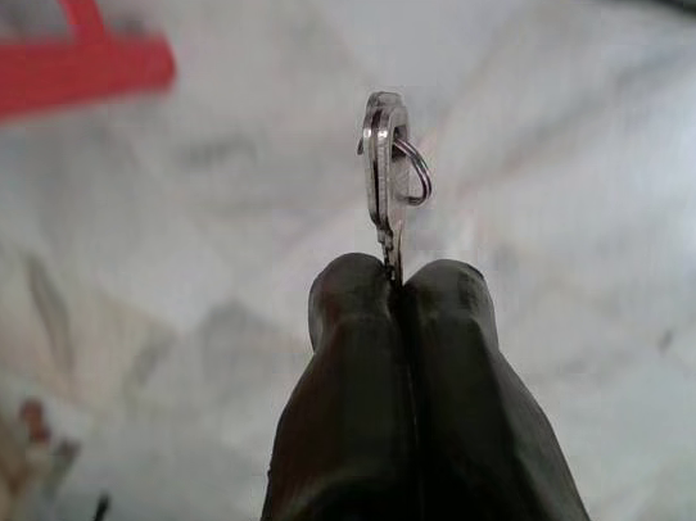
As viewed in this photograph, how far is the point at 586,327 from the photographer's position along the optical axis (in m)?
0.707

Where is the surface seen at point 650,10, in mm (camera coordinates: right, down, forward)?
(298, -247, 509)

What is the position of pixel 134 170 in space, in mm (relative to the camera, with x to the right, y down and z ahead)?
(-303, -129, 745)

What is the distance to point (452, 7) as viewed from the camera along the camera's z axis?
0.544 m

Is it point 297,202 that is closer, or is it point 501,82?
point 501,82

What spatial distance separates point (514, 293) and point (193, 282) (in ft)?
1.555

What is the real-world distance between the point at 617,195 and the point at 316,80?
37.8cm

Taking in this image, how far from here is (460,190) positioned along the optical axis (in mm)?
641

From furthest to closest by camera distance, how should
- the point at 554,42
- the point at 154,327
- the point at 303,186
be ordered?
the point at 154,327
the point at 303,186
the point at 554,42

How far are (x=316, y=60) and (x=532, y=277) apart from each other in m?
0.385

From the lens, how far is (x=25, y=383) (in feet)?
3.237

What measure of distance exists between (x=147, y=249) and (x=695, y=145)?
2.406ft

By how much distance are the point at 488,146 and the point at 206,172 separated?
367 mm

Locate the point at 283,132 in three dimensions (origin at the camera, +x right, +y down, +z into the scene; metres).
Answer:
(-0.080, -0.158, 0.646)

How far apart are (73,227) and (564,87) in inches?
28.22

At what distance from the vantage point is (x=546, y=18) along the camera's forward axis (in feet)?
1.743

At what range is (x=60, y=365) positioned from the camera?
37.06 inches

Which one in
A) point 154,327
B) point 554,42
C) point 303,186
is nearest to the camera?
point 554,42

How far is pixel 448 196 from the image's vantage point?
0.647m

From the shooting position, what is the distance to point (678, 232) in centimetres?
61.6

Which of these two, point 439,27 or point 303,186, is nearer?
point 439,27

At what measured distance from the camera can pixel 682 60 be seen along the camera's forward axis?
527mm

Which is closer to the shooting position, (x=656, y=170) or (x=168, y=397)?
(x=656, y=170)
